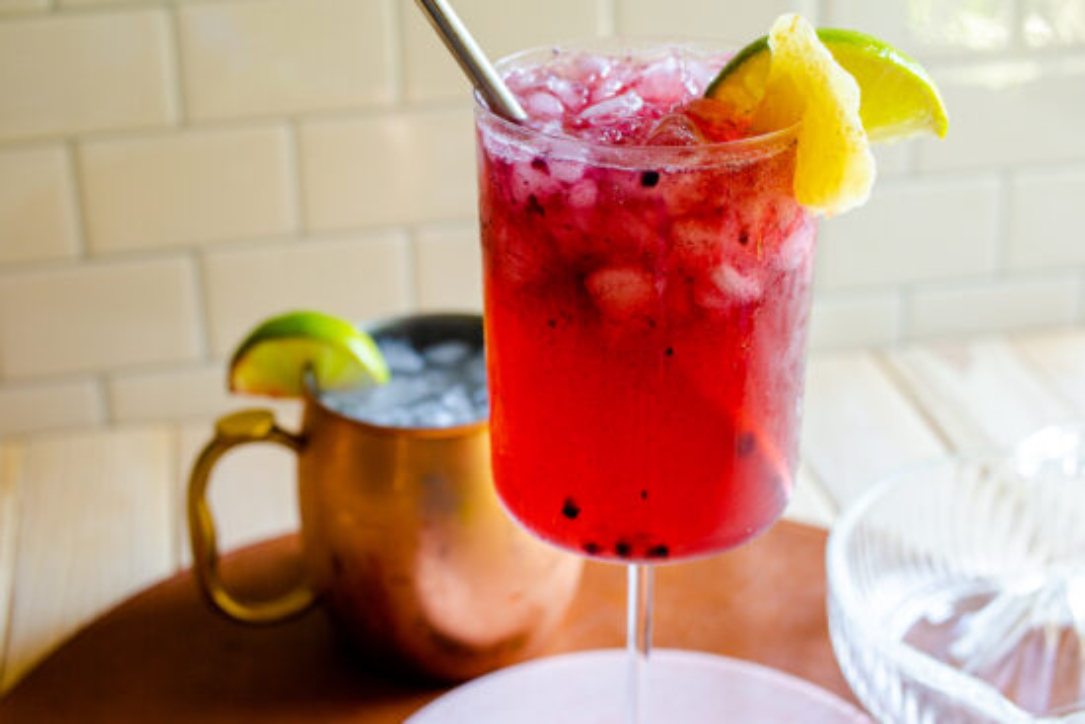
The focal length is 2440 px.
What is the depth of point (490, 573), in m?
0.727
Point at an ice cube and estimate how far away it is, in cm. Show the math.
Location: (622, 290)
Endpoints: (584, 285), (655, 296)
Span in pixels = sqrt((655 - 584)^2 + (296 - 285)^2) = 72 px
Physical span ≈ 1.8 cm
Distance from the camera = focal length * physical span / span in pixels = 2440 * 1.8 / 72 = 61.0 cm
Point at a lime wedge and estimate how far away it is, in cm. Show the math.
Location: (872, 73)
Endpoints: (724, 66), (943, 103)
Span in pixels = sqrt((943 - 724)^2 + (103 - 66)^2) = 222 px
Physical span ≈ 5.7 cm
Distance from the camera = focal length * physical span / span in pixels = 2440 * 5.7 / 222 = 62.6 cm
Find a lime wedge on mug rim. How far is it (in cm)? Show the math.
Location: (304, 352)
Endpoints: (231, 360), (379, 352)
Span in pixels = sqrt((379 - 231)^2 + (360 - 352)^2) = 148 px
Physical span ≈ 4.5 cm
Distance from the camera = focal length * physical span / span in pixels = 2440 * 4.5 / 148 = 74.2 cm
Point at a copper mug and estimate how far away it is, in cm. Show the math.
Location: (401, 535)
Endpoints: (219, 421), (551, 630)
Span in pixels = sqrt((551 - 219)^2 + (630 - 421)^2) = 392 px
Physical span ≈ 11.7 cm
Distance from the camera = focal length * physical span / span in pixels = 2440 * 11.7 / 392 = 72.8 cm
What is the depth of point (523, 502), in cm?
66.4
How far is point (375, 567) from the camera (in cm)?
72.6
